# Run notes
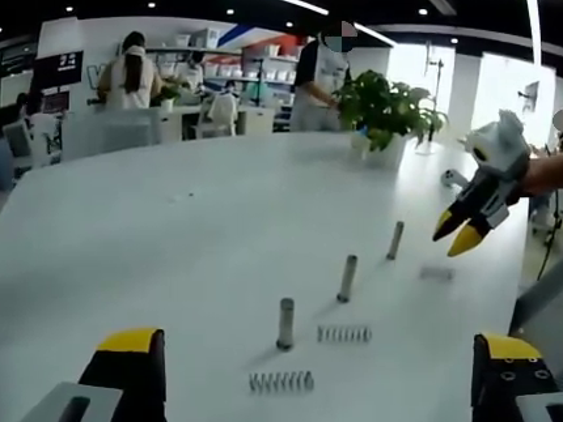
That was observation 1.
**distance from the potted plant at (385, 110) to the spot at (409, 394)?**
81.2 cm.

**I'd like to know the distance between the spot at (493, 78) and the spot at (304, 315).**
549.7 cm.

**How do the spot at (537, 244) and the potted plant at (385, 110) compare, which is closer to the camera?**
The potted plant at (385, 110).

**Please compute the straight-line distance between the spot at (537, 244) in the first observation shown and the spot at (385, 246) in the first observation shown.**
286.9 cm.

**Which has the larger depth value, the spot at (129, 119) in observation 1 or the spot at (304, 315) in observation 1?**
The spot at (129, 119) in observation 1.

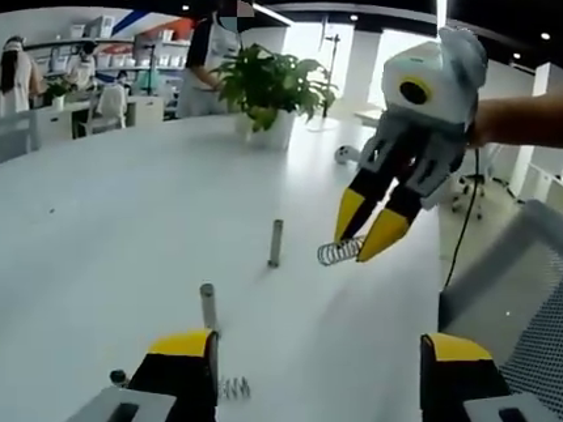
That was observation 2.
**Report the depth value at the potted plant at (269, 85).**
74.3 cm.

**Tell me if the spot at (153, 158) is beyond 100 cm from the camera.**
No.

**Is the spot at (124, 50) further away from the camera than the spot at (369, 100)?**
No.

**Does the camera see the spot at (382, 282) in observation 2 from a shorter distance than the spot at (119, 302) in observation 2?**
No.

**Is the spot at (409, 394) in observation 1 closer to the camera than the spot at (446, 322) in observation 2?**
Yes.

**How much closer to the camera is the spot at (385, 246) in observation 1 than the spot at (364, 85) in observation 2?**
422.6 cm.

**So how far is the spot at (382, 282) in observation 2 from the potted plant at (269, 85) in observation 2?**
64.4 cm.

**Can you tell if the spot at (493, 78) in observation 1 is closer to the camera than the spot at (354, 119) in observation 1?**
No.

